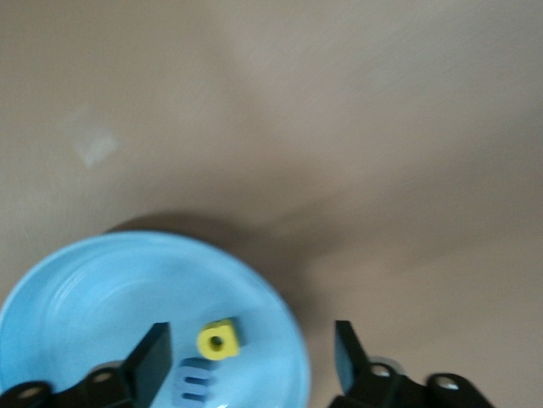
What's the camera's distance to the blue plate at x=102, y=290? 21.5 cm.
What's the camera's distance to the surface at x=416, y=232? 20.9 cm.
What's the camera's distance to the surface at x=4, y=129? 19.6 cm.
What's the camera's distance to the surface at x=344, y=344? 12.9 cm.
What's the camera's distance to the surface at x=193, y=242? 19.1 cm.
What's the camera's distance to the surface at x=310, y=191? 20.3 cm.
